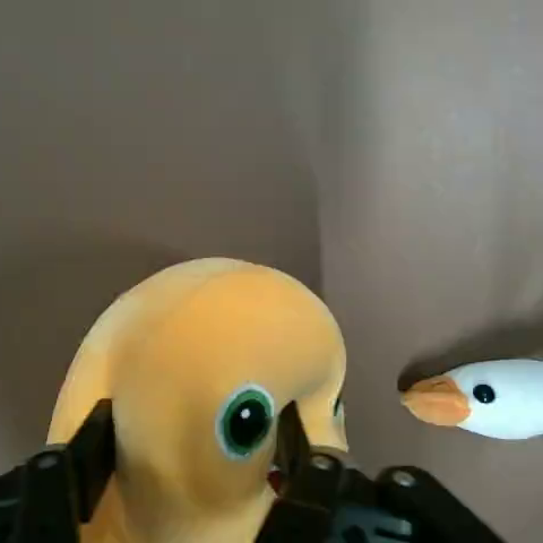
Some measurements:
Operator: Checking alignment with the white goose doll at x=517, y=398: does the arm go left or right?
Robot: right
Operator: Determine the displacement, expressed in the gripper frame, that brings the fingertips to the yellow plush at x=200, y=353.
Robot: right 0.3 centimeters, up 3.2 centimeters, back 2.6 centimeters
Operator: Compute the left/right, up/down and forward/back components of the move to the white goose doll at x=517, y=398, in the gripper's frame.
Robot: right 17.9 centimeters, down 3.2 centimeters, forward 9.8 centimeters
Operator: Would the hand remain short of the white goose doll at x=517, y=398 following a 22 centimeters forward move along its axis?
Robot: no
